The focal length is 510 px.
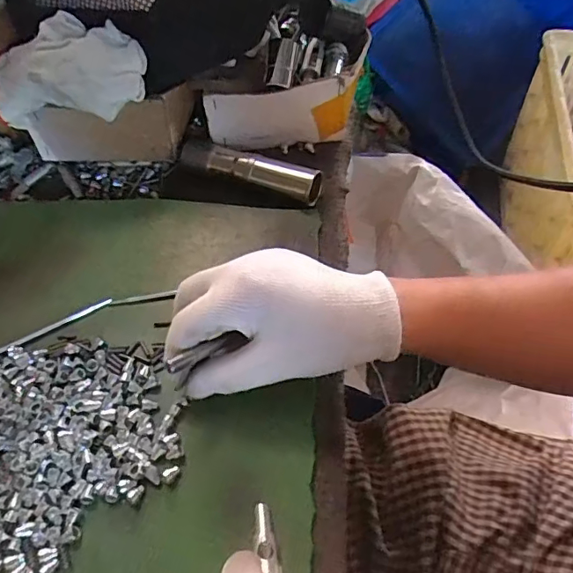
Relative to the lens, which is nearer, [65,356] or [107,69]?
[65,356]

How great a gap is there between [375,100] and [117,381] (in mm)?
733

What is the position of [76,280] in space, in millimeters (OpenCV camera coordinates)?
(-156, -5, 375)

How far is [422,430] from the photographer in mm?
417

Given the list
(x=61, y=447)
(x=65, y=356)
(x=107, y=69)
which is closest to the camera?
(x=61, y=447)

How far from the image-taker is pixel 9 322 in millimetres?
359

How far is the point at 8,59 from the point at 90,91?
8.0cm

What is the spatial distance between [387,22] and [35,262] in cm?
71.1

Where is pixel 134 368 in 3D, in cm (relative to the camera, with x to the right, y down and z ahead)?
(-9.9, 5.3, 33.2)

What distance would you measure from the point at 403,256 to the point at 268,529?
468mm

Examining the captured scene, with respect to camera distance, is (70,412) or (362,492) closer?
(70,412)

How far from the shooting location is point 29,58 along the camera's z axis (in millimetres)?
362

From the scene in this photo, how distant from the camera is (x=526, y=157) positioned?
31.09 inches

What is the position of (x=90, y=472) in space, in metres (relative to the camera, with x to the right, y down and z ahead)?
(-0.112, 0.105, 0.295)

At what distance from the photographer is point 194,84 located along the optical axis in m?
0.399

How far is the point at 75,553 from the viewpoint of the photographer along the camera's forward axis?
276mm

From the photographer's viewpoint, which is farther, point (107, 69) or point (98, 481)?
point (107, 69)

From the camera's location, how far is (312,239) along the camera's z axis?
39.0 cm

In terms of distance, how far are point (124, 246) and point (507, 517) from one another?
346mm

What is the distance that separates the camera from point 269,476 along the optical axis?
0.965ft

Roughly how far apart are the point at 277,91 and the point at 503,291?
0.749 feet

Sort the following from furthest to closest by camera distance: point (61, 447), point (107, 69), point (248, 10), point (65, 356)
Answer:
1. point (248, 10)
2. point (107, 69)
3. point (65, 356)
4. point (61, 447)

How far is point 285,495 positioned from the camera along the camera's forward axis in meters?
0.288
